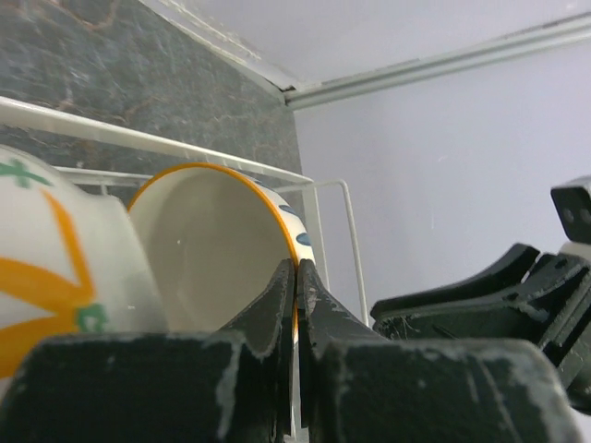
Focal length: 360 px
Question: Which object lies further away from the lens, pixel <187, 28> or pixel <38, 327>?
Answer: Pixel <187, 28>

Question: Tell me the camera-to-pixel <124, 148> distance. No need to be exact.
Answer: 27 cm

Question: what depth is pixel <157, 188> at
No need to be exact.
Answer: 17 cm

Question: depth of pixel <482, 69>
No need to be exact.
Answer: 62 cm

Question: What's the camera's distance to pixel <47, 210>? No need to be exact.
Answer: 7 cm

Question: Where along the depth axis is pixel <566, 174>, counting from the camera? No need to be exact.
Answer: 59 cm

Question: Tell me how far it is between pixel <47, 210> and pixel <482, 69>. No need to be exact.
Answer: 71 cm

